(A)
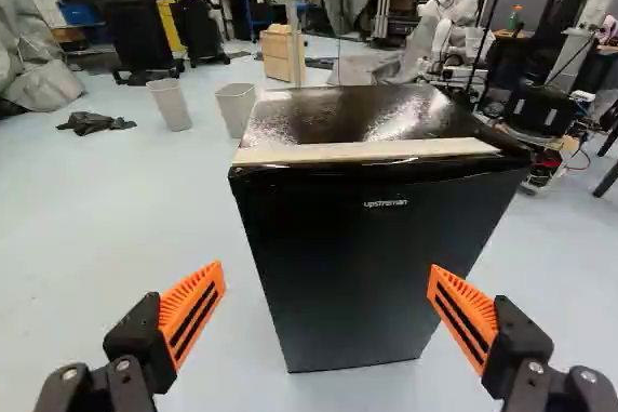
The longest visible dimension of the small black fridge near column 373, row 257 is 0.9m.
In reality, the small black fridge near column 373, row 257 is 0.5m wide.
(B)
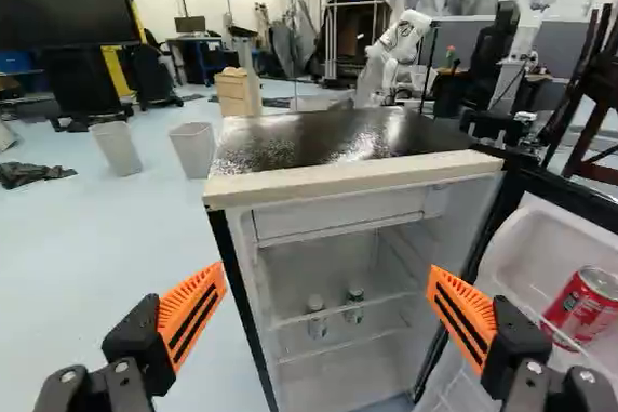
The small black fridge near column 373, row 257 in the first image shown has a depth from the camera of 0.5m.
